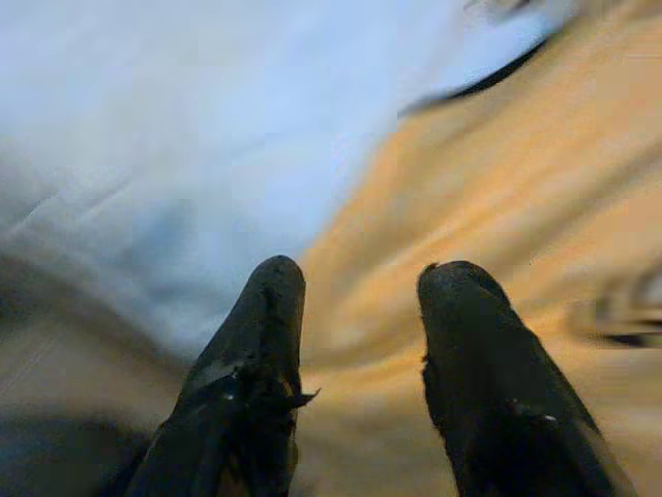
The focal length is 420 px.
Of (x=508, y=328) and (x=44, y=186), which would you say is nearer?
(x=508, y=328)

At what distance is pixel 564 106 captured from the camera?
211 mm

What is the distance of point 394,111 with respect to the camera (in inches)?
10.38

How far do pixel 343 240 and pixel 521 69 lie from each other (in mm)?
132

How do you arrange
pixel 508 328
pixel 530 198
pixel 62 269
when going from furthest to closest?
pixel 62 269, pixel 530 198, pixel 508 328

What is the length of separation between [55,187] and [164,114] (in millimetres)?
98

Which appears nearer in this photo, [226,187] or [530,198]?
[530,198]

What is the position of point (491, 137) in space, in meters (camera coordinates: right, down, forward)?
(0.082, -0.056, 0.210)

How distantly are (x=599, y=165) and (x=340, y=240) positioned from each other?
0.126m

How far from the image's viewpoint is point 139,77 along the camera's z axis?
1.076 feet

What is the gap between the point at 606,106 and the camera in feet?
0.680

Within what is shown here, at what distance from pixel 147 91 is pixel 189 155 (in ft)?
0.266

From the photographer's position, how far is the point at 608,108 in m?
0.206

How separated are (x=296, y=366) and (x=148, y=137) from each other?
0.898ft

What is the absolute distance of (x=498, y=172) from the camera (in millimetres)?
202

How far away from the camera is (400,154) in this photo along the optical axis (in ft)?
0.703

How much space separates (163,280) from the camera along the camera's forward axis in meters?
0.280

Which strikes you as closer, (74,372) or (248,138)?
(248,138)

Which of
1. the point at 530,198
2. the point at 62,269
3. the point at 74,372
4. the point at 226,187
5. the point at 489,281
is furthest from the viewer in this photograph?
the point at 74,372

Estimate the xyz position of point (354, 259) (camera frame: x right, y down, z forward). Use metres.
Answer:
(0.012, 0.006, 0.207)

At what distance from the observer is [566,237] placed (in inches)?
7.33

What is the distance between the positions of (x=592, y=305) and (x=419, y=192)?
90 mm

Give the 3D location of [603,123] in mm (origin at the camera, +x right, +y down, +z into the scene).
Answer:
(133, -60, 202)
